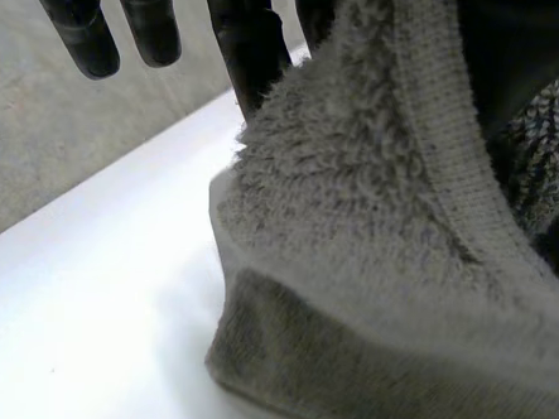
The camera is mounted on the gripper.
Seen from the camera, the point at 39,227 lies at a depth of 587 mm.
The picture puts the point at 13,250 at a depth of 562 mm.
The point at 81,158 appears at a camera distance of 657 mm.
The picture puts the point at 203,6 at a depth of 677 mm.
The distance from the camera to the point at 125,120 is 670 mm.
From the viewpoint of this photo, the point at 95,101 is 646 mm away.
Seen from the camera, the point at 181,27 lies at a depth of 670 mm.
